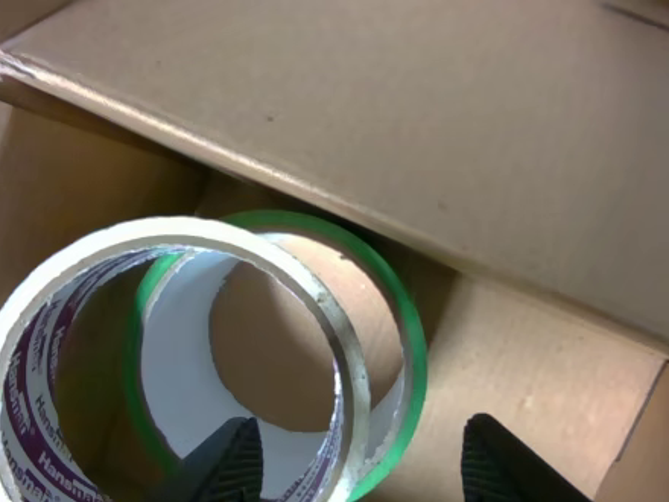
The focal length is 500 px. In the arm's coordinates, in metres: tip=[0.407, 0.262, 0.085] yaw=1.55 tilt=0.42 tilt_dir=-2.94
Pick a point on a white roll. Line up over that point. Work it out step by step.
White roll: at (9, 379)
Where the gripper would land: (363, 439)
Error right in the picture ≈ -0.076 m
Error up in the picture ≈ 0.010 m
Picture right, in the arm's axes = (cos(yaw), sin(yaw)) = (cos(1.55), sin(1.55)) = (0.021, 1.000)
Picture up, in the arm's axes = (-sin(yaw), cos(yaw)) = (-1.000, 0.021)
Move = error right * picture right + error up * picture up = -0.076 * (0.021, 1.000) + 0.010 * (-1.000, 0.021) = (-0.012, -0.076) m
Target = tip + move = (0.407, 0.262) + (-0.012, -0.076) = (0.395, 0.186) m
Length of the move = sqrt((-0.012)^2 + (-0.076)^2) = 0.077 m
Already lined up (within 0.02 m)? 0.077 >= 0.02, so no
